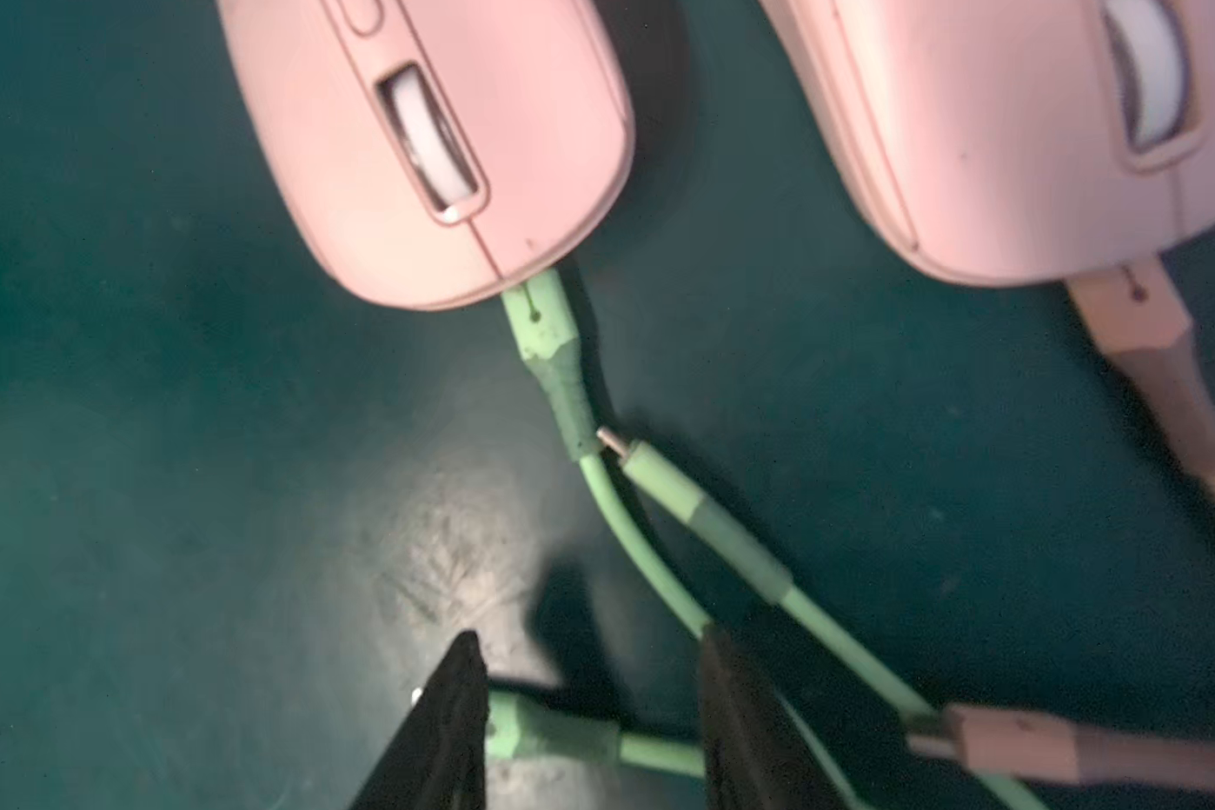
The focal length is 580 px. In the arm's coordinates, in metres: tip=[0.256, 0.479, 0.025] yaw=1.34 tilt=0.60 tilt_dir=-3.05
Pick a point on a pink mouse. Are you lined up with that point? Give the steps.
Pink mouse: at (431, 82)
Going straight down, the gripper lands at: (597, 642)
Gap right in the image ≈ -0.018 m
Gap up in the image ≈ 0.084 m
Image right, in the arm's axes = (cos(yaw), sin(yaw)) = (cos(1.34), sin(1.34)) = (0.229, 0.973)
Image up, in the arm's axes = (-sin(yaw), cos(yaw)) = (-0.973, 0.229)
Move = gap right · image right + gap up · image up = -0.018 · (0.229, 0.973) + 0.084 · (-0.973, 0.229) = (-0.086, 0.002) m
Target = tip + move = (0.256, 0.479) + (-0.086, 0.002) = (0.170, 0.481) m
Length of the move = √((-0.086)² + 0.002²) = 0.086 m
Lined up (within 0.02 m)? 0.086 ≥ 0.02, so no
